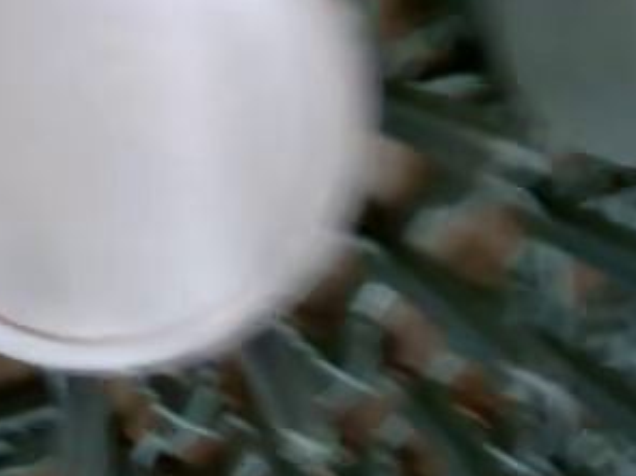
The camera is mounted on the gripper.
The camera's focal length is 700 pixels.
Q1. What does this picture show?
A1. A large, blurry white rounded object fills the upper left, in front of a blurred background of dark grey-green diagonal bands with brownish-orange and pale patches.

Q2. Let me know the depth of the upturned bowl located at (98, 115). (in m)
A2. Approximately 0.119 m

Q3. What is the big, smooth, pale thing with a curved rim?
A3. A white rounded object, possibly a bowl or plate

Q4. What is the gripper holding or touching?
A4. No gripper fingers are clearly visible, so it's not possible to tell whether it is holding anything.

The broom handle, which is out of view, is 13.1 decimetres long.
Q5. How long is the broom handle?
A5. 13.1 decimetres

